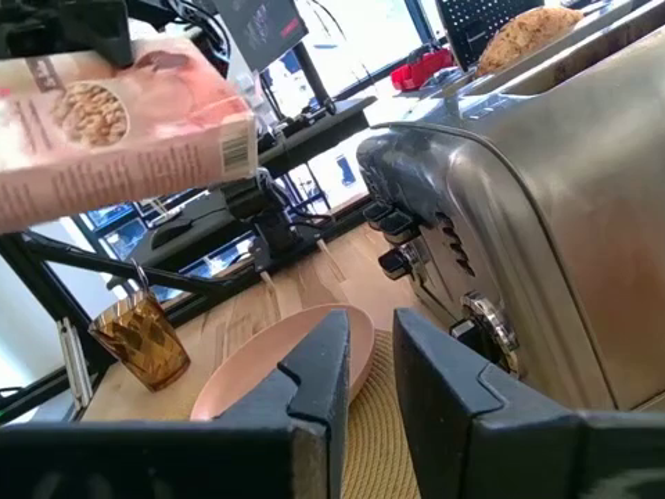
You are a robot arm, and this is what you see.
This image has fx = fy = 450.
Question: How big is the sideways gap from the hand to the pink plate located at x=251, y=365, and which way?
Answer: 3.6 in left.

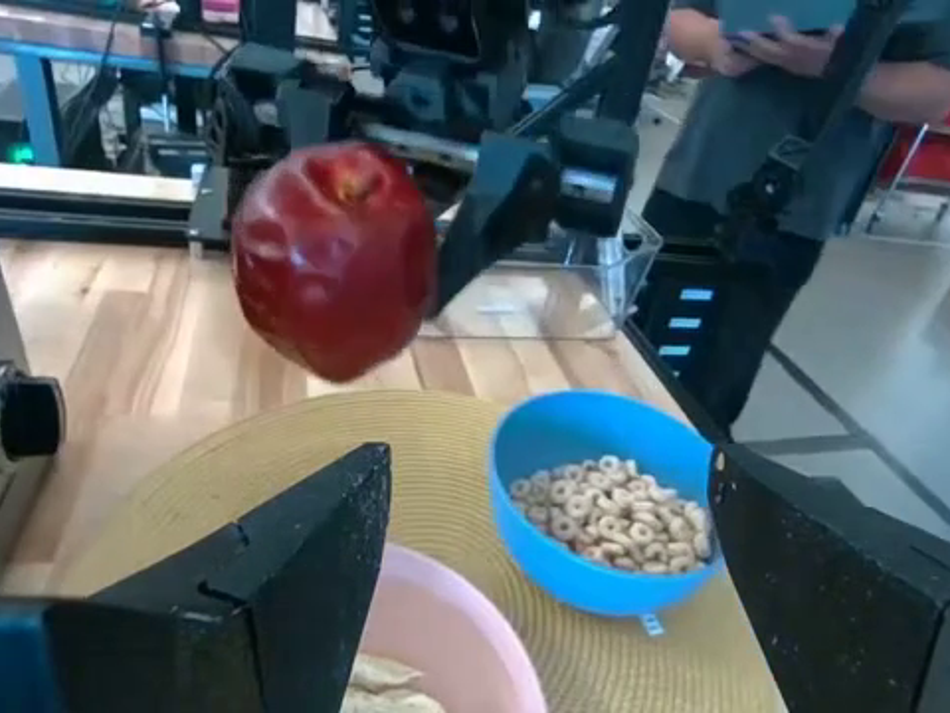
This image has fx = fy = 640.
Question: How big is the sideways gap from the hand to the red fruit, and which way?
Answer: 2.5 in left.

